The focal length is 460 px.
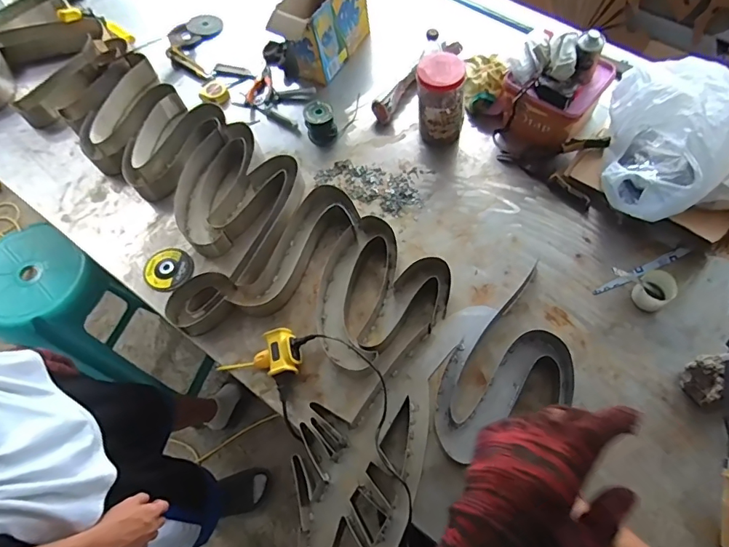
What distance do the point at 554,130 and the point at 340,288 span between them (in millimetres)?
583

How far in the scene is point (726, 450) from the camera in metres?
0.674

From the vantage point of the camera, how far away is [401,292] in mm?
905

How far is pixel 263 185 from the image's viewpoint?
1064 millimetres

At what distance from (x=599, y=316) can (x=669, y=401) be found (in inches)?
7.78

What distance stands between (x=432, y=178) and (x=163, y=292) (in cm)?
62.1

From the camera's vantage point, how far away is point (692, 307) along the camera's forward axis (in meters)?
0.829

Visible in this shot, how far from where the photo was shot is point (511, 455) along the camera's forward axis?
0.276 meters

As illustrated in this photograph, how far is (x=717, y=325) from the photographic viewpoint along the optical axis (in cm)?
80.0

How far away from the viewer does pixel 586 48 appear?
910 mm

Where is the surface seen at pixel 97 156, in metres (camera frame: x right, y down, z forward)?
(-0.606, -0.264, 1.171)

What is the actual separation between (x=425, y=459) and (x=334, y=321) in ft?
1.004

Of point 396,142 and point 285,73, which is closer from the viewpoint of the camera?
point 396,142

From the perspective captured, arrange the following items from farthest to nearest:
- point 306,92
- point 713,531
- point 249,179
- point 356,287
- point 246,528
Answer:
point 246,528
point 306,92
point 249,179
point 356,287
point 713,531

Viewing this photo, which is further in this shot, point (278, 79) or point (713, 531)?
point (278, 79)

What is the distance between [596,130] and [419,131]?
1.366 ft

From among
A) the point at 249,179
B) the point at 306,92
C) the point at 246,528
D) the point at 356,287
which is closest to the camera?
the point at 356,287

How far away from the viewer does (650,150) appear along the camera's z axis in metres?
0.903

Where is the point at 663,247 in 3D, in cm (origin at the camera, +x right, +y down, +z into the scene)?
(63.3, -5.5, 89.9)

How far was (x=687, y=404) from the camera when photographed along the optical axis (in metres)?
0.737

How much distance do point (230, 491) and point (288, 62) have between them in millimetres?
1246

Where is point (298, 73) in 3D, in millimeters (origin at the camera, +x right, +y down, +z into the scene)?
(-155, -499, 1227)
